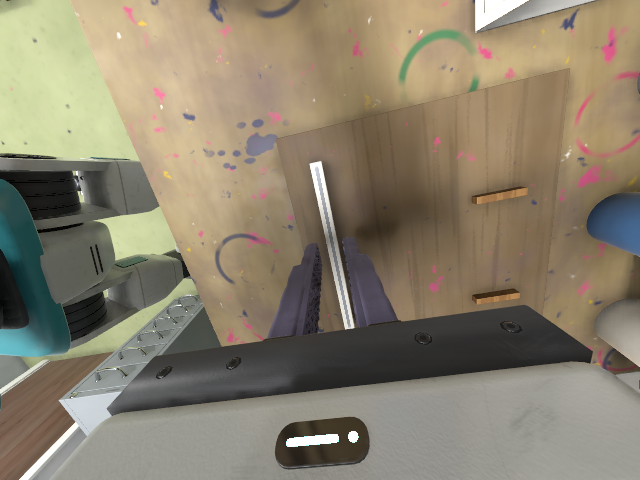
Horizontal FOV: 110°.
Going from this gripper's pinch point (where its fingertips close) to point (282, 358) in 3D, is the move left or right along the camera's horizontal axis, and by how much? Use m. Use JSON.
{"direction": "left", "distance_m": 0.023}

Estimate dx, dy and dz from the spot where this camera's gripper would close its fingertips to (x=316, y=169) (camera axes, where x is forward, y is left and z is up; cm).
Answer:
(1.2, 1.5, 8.0)

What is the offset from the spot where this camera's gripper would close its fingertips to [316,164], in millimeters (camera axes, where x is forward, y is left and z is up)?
(11, 14, 85)

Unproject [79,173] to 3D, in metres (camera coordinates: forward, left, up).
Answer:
(0.500, 0.534, 0.148)

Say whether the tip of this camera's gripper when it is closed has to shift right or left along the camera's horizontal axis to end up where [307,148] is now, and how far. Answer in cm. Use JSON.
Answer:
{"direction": "left", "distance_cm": 2.4}

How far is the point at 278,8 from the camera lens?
0.197 meters

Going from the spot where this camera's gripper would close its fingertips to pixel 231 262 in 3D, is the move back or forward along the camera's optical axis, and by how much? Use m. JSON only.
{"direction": "forward", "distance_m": 0.069}

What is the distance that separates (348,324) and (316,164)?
19.0 centimetres

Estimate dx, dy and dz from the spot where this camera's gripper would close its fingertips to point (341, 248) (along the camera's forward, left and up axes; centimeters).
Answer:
(5.0, -1.4, 0.2)

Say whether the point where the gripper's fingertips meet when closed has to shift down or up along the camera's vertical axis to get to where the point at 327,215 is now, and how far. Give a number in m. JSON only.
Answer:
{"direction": "up", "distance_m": 0.037}

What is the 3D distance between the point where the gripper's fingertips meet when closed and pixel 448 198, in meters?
0.138

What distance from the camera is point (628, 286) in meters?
0.269

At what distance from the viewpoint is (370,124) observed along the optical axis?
0.710 ft

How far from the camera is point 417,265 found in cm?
26.1

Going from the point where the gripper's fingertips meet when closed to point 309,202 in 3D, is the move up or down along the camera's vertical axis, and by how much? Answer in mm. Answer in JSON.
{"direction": "up", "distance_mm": 52}

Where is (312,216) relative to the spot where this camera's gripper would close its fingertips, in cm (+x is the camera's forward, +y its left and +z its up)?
(3.9, 1.9, 3.7)

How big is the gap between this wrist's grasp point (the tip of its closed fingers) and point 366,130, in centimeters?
12.3

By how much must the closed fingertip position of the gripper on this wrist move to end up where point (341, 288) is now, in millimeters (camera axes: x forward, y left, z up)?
(53, -14, -45)
